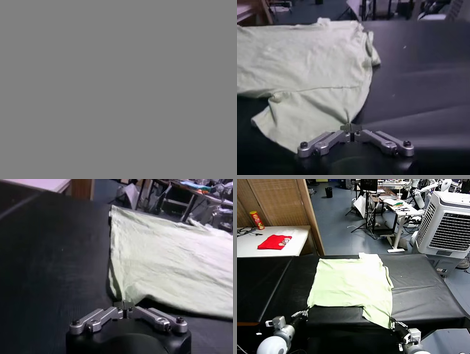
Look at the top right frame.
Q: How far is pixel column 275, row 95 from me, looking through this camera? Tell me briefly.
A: Close to 29.1 centimetres.
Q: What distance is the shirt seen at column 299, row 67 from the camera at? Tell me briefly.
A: About 38.8 centimetres.
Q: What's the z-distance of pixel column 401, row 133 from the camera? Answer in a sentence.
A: That's 24.6 centimetres.
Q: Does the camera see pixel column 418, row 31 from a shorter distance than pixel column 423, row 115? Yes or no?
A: no
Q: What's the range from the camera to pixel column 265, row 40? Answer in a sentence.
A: That's 52.9 centimetres.
